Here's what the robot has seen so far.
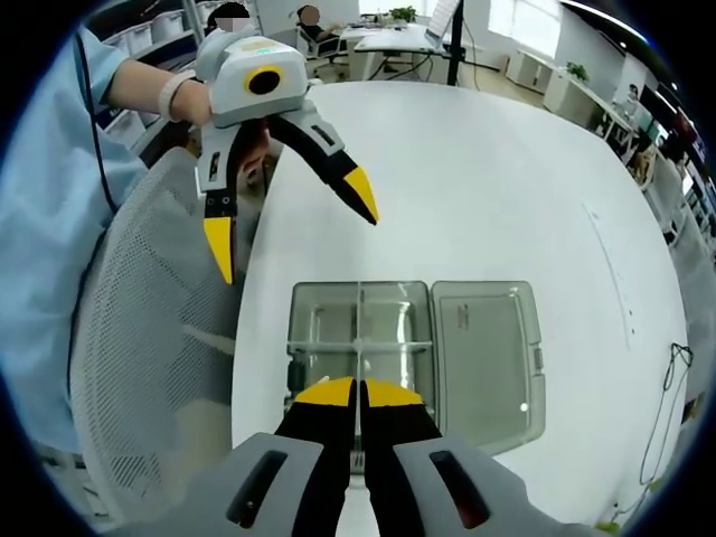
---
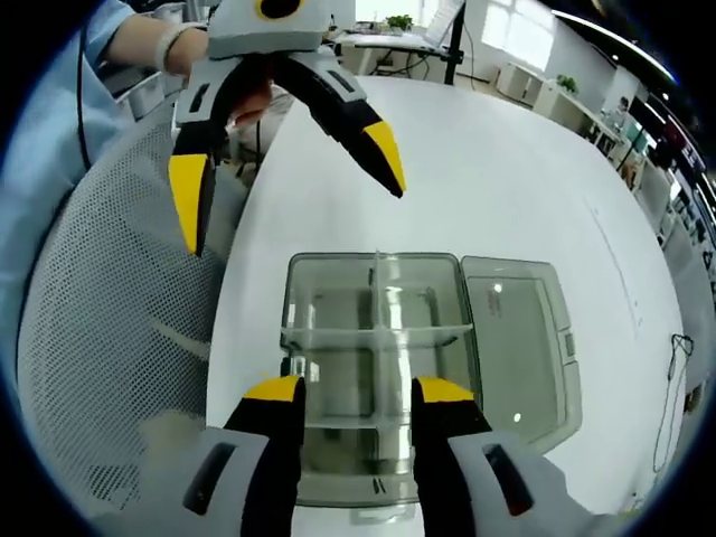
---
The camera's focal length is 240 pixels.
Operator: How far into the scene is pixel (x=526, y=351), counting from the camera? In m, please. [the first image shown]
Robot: Measured from the camera, pixel (x=526, y=351) is 0.176 meters away.
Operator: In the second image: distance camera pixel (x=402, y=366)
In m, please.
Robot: Looking through the camera, pixel (x=402, y=366) is about 0.162 meters away.
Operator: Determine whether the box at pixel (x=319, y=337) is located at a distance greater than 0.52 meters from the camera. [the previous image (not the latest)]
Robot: No.
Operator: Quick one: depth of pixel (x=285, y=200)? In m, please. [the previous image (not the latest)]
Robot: The z-distance from the camera to pixel (x=285, y=200) is 0.304 meters.
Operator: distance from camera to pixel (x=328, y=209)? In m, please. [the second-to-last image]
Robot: The estimated depth of pixel (x=328, y=209) from the camera is 0.291 meters.
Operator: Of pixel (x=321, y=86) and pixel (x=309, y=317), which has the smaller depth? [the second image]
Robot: Of pixel (x=321, y=86) and pixel (x=309, y=317), the one in front from the camera's view is pixel (x=321, y=86).
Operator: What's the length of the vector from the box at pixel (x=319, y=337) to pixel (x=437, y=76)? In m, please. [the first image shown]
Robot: As the crow flies, the box at pixel (x=319, y=337) to pixel (x=437, y=76) is 2.770 meters.
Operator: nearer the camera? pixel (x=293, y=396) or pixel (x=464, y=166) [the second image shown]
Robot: Comparing pixel (x=293, y=396) and pixel (x=464, y=166), the smaller distance from the camera belongs to pixel (x=293, y=396).
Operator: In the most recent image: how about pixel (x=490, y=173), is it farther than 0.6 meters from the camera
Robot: No.
